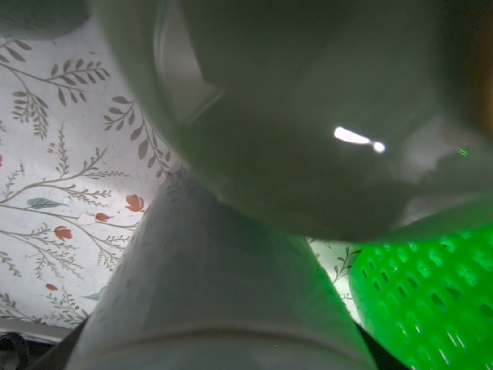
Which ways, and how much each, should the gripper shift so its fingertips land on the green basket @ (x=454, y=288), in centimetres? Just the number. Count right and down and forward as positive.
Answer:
+8.1, -2.4, -1.3
